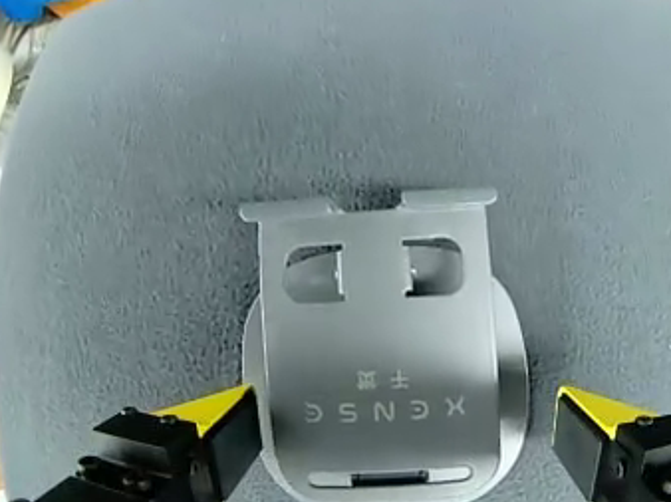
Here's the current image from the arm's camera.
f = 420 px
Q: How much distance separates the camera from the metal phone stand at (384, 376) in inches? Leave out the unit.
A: 3.9
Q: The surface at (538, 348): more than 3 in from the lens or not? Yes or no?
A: Yes.
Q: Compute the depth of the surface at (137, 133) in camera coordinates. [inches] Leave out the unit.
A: 5.4
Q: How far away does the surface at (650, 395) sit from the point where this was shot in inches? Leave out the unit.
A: 4.0
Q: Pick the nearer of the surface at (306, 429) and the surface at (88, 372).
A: surface at (306, 429)
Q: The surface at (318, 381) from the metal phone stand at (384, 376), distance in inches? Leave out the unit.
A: 0.7
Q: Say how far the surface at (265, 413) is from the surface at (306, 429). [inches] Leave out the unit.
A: 0.8
